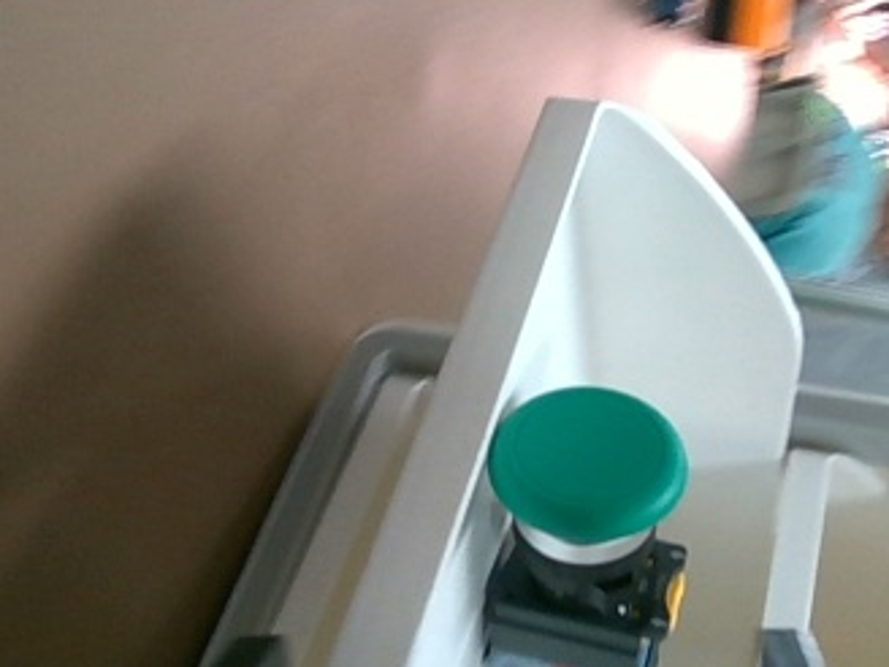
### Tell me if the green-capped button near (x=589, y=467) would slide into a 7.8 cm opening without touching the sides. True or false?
True

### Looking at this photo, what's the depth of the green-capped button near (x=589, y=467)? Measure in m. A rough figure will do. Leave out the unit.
0.17

